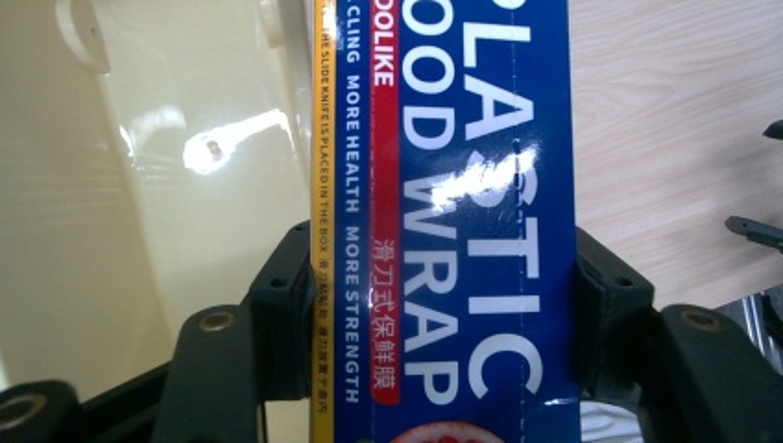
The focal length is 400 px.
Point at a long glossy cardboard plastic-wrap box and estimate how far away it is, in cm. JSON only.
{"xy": [444, 248], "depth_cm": 8.1}
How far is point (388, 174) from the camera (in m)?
0.081
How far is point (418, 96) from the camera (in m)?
0.083
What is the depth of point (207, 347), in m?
0.061
